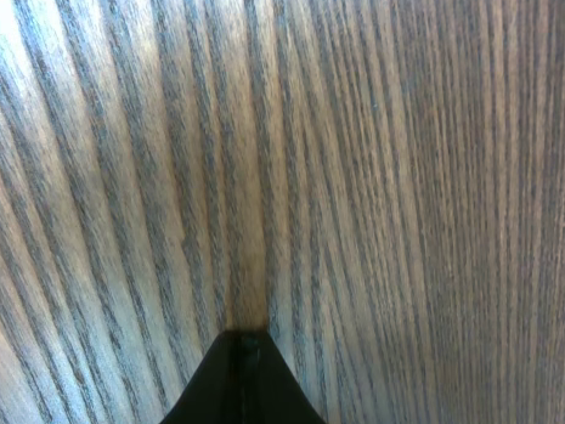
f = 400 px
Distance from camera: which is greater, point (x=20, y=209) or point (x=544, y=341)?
Point (x=544, y=341), by depth.

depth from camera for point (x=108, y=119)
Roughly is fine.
7 centimetres from the camera.

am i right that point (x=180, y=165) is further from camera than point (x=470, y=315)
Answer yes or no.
No

